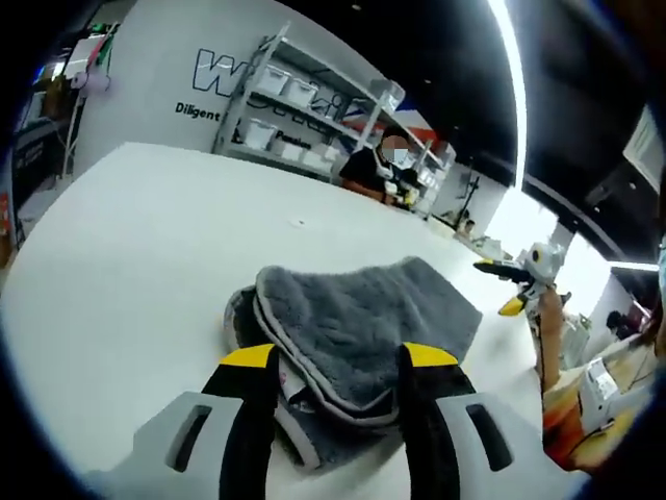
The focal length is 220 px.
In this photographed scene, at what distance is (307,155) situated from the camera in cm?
228.2

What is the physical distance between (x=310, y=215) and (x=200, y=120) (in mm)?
2253

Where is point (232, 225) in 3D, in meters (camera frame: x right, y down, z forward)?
(-0.158, -0.036, 0.307)

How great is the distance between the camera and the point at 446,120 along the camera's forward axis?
141.95 inches

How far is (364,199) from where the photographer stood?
129.2 cm

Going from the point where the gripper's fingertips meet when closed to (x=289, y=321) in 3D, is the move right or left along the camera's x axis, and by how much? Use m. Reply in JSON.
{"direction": "left", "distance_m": 0.031}

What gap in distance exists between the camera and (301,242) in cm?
36.2

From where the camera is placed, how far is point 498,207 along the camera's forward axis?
4.830 meters

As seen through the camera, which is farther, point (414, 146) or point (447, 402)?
point (414, 146)

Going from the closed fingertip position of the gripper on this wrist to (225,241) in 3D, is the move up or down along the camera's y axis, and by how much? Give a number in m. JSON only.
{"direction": "up", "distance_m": 0.061}

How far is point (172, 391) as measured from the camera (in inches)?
3.36

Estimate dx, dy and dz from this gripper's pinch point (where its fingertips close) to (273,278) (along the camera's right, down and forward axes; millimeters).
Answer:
(-49, -27, 47)

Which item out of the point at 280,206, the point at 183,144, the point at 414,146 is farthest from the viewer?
the point at 414,146

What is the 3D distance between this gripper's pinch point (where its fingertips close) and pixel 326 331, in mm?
39

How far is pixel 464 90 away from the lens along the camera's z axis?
224.3 centimetres

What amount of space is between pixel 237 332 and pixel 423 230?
124.3cm

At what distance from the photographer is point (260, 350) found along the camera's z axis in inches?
3.88

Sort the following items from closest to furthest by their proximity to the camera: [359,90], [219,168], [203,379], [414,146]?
[203,379], [219,168], [359,90], [414,146]

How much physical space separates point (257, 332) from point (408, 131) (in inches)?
144.10

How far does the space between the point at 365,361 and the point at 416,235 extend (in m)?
0.876

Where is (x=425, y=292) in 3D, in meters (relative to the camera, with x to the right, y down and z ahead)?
(0.131, 0.063, 0.306)

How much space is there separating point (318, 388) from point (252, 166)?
0.874 metres

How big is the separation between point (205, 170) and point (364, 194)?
1.185 metres

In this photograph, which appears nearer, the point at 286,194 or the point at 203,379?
the point at 203,379

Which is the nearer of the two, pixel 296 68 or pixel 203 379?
pixel 203 379

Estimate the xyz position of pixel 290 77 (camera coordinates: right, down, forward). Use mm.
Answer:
(-439, -1632, 1597)

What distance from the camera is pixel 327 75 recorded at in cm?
198.1
